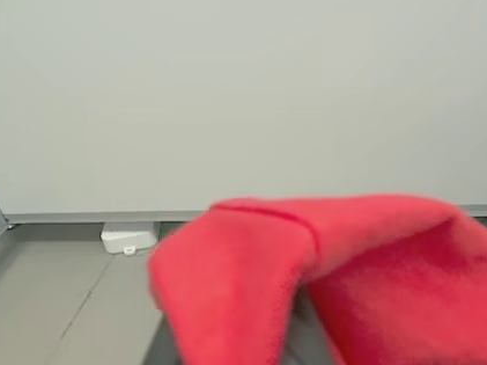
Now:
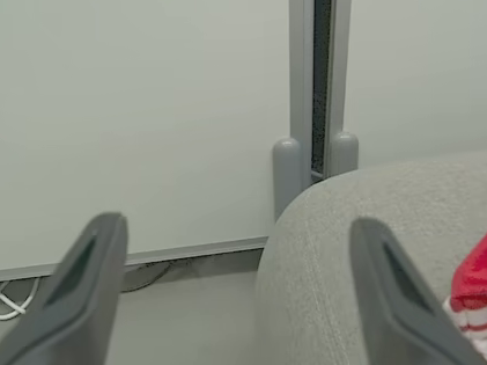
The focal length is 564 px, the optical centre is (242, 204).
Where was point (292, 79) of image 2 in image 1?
out of view
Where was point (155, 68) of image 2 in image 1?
out of view
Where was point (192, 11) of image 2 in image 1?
out of view
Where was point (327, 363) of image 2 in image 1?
out of view
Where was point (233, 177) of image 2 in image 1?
out of view
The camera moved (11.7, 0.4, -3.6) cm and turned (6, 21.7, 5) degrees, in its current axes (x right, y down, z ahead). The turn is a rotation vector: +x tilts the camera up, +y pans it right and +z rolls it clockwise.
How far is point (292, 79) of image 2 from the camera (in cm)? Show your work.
In image 1: out of view, so can't triangulate
Depth ~ 72.2 cm
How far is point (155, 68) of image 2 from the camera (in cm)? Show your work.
In image 1: out of view, so can't triangulate
Depth ~ 69.0 cm
